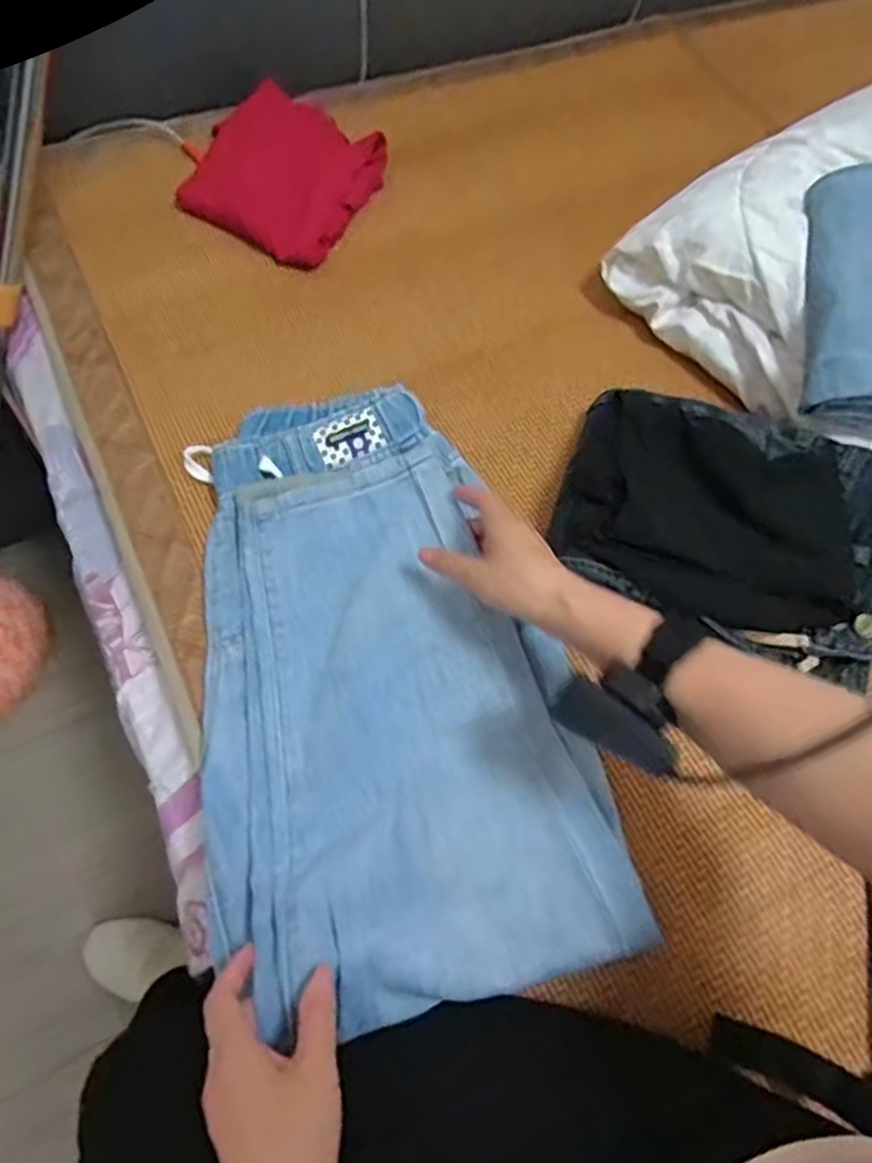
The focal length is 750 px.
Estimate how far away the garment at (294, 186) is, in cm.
78.2
